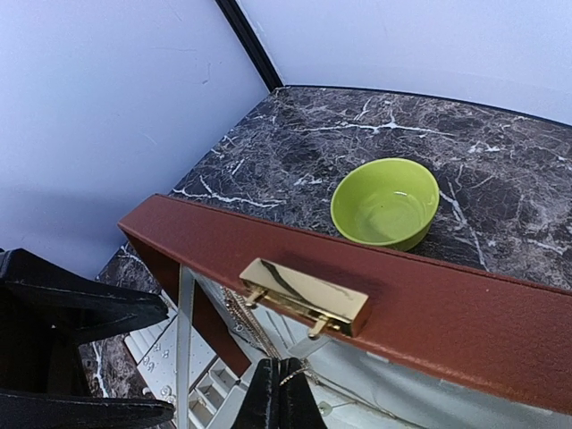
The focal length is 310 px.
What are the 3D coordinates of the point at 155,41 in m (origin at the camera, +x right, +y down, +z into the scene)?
(-0.252, -0.360, 0.531)

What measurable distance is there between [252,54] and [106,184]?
0.45m

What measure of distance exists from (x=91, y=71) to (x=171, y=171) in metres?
0.28

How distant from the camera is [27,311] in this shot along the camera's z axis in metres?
0.11

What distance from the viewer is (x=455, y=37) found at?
13.55 inches

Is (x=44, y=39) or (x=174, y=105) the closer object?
(x=44, y=39)

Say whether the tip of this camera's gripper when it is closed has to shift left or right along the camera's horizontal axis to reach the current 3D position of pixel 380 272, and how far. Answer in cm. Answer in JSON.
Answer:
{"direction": "right", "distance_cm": 2.4}

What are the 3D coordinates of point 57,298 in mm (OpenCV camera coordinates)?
(-96, 36, 106)

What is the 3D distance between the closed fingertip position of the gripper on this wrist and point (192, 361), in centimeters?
25.7

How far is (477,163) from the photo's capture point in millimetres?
321

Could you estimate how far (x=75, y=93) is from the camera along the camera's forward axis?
46.5cm

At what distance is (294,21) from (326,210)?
41.5cm

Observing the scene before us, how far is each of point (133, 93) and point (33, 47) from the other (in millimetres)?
233

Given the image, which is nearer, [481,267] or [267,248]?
[267,248]

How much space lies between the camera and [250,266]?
3.05 inches

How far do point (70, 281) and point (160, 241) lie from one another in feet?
0.16

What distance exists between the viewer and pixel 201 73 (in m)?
0.62

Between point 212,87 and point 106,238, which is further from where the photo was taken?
point 212,87

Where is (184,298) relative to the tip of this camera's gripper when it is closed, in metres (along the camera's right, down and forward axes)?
(-0.055, -0.003, 0.077)

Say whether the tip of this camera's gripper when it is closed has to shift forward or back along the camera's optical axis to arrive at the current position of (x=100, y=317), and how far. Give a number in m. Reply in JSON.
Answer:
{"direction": "forward", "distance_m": 0.037}

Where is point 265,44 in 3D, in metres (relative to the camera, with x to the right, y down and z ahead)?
(-0.028, -0.405, 0.649)

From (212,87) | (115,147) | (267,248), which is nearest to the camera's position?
(267,248)

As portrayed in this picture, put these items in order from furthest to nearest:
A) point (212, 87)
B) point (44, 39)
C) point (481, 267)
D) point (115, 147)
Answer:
point (212, 87), point (115, 147), point (44, 39), point (481, 267)

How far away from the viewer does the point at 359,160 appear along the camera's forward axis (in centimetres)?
41.7

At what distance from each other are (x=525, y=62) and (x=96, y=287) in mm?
513

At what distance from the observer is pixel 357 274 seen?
0.07 m

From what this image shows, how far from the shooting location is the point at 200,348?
12.29 inches
